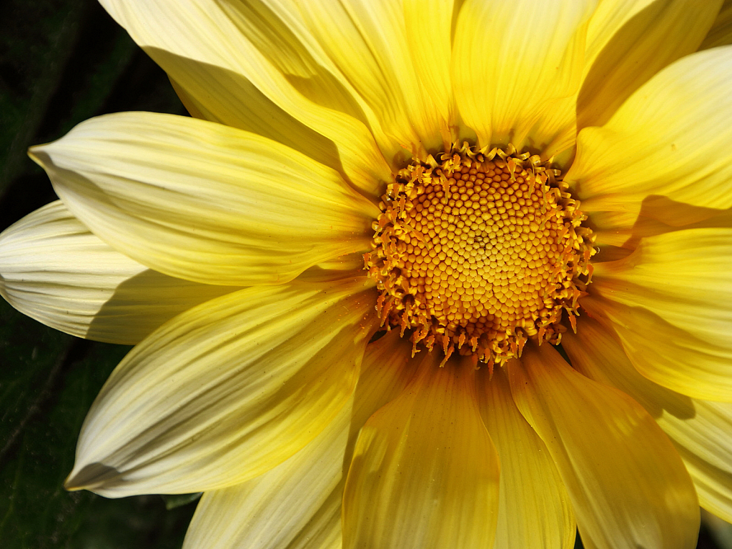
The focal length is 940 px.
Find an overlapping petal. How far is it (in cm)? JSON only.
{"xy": [205, 197], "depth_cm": 9.0}
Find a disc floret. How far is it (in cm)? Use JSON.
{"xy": [480, 252], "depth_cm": 10.6}
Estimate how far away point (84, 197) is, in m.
0.084
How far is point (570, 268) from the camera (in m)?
0.108
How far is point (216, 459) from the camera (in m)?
0.088
